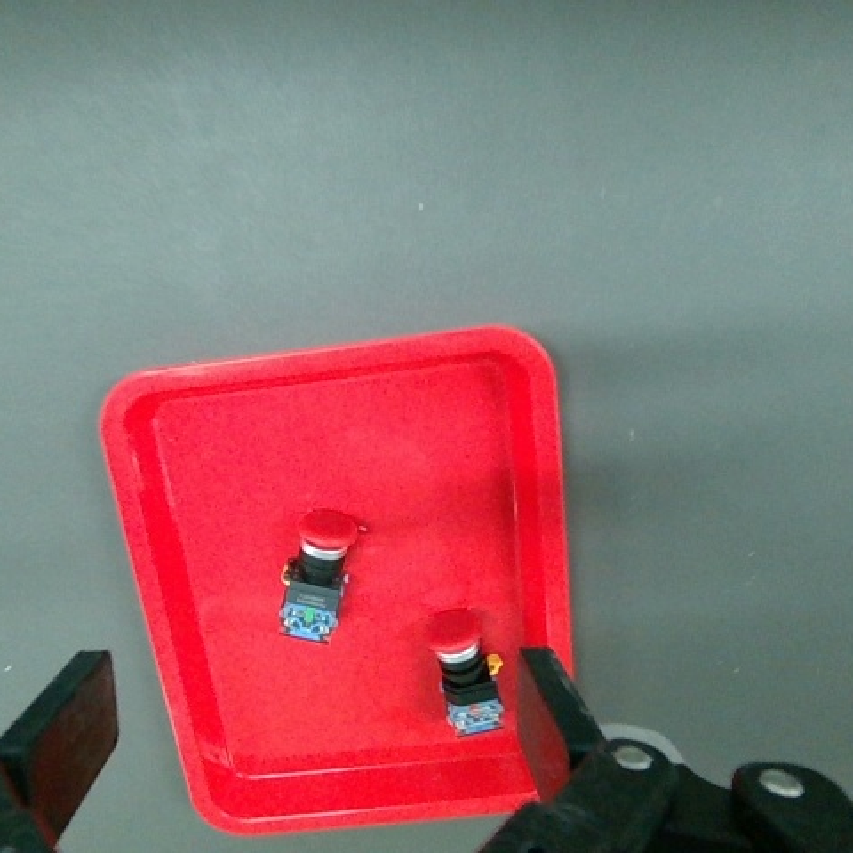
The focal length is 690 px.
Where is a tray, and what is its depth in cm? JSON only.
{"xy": [162, 532], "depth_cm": 43.5}
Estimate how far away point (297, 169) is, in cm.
38.5
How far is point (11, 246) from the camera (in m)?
0.40
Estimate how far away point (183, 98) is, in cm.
37.6
